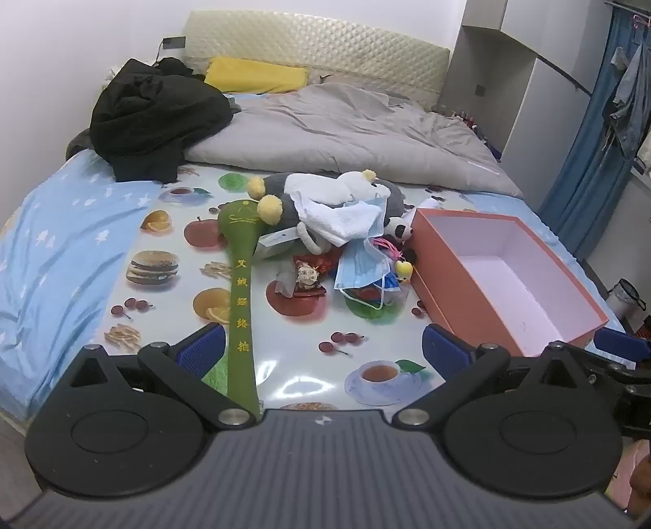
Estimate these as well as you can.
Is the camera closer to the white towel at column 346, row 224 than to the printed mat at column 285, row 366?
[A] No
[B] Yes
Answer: A
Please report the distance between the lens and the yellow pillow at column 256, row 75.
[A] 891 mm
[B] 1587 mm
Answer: B
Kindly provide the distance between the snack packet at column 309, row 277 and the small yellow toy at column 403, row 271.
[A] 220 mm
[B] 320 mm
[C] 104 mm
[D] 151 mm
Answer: D
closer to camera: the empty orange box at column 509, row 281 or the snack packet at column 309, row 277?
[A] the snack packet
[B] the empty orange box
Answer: A
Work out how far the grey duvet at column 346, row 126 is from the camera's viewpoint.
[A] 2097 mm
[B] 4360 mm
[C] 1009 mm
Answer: C
